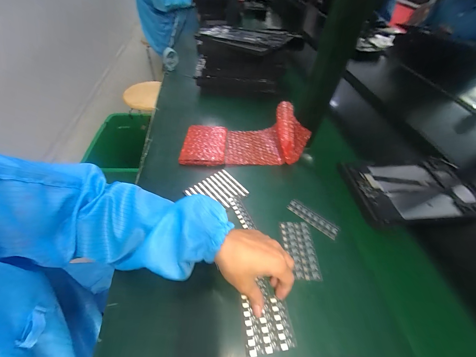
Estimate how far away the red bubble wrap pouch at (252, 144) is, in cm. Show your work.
Opposite edges: (185, 135), (311, 134)
Physical span ≈ 28.2 cm
Span in the image = √((311 - 185)² + (135 - 134)²) = 126 px
Focal length ≈ 200 px
Depth = focal length × physical span / span in the image = 200 × 28.2 / 126 = 44.8 cm
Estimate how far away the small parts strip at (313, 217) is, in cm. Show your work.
Opposite edges: (289, 202), (337, 234)
Physical span ≈ 10.7 cm
Span in the image = √((337 - 289)² + (234 - 202)²) = 58 px
Depth = focal length × physical span / span in the image = 200 × 10.7 / 58 = 36.9 cm
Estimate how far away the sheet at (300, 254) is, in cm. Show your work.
Opposite edges: (292, 222), (307, 281)
Physical span ≈ 10.1 cm
Span in the image = √((307 - 292)² + (281 - 222)²) = 61 px
Depth = focal length × physical span / span in the image = 200 × 10.1 / 61 = 33.1 cm
